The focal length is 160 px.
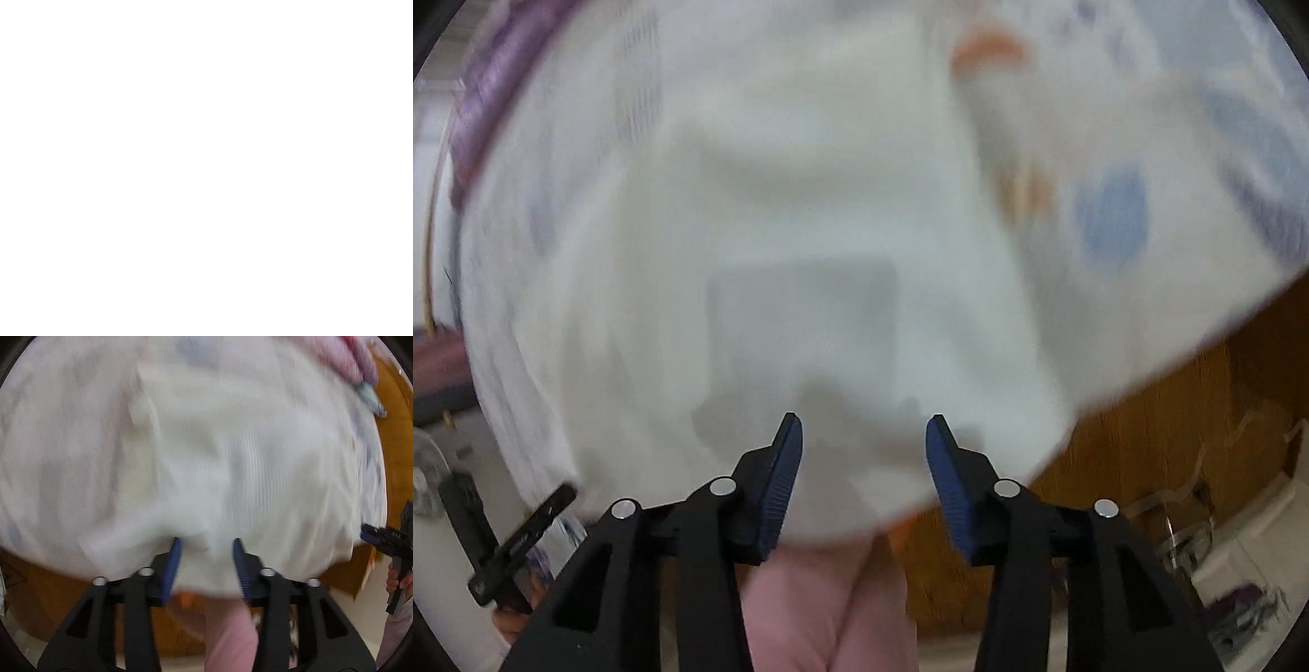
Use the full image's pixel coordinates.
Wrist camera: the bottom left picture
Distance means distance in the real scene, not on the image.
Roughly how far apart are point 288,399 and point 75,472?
0.30 metres

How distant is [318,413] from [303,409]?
0.04 metres

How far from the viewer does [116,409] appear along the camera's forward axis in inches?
5.17

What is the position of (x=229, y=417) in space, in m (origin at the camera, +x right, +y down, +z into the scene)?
(0.024, -0.092, 0.152)

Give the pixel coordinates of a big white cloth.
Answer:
(206, 452)

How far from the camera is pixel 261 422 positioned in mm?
160

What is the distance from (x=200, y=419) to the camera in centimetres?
14.5

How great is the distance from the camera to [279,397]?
0.17 m

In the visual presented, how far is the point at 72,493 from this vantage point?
130 millimetres

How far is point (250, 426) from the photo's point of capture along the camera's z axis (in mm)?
157

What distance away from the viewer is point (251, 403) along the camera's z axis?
160mm

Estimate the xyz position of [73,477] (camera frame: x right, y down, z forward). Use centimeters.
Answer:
(-14.8, -2.9, 12.8)

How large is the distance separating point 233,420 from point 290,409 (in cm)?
10.3

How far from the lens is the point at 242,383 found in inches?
6.22

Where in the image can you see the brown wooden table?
(398, 444)
